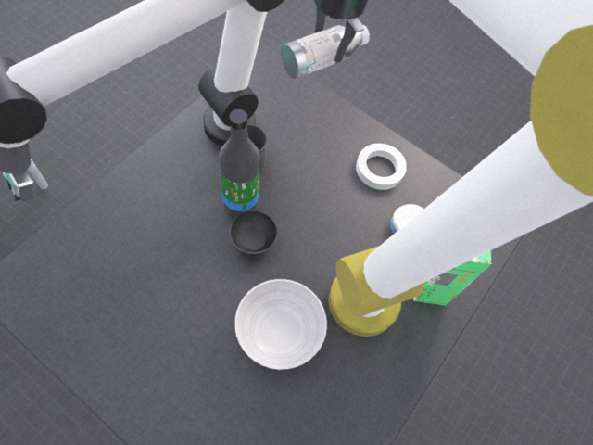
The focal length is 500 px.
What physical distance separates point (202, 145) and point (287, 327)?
1.553ft

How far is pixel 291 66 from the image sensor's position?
31.76 inches

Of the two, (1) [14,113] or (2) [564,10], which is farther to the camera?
(1) [14,113]

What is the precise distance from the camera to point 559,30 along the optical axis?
345 mm

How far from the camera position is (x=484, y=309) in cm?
180.2

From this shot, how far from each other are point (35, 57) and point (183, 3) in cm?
24.4

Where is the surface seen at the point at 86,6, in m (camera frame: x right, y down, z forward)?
(-0.966, -0.992, 2.318)

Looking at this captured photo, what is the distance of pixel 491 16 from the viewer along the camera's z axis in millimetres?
402

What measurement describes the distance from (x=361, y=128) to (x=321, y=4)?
535mm

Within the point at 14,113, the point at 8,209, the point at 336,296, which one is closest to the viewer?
the point at 14,113

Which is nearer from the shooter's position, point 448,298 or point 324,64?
point 324,64

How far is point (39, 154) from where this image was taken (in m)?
1.937

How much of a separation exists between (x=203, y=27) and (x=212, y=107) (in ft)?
4.665

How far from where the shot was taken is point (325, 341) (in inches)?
38.79

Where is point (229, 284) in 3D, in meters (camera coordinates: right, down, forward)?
(-0.136, 0.125, 1.022)

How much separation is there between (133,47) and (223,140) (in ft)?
1.200

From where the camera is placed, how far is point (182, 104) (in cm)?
210.8

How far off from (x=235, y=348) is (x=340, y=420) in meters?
0.235

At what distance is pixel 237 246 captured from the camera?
3.410 ft

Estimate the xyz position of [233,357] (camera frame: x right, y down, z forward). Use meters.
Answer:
(-0.120, 0.256, 0.956)

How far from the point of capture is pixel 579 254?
194.0 centimetres

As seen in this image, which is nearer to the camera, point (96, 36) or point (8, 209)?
point (96, 36)

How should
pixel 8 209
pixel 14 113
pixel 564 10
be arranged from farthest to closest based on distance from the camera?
pixel 8 209 > pixel 14 113 > pixel 564 10
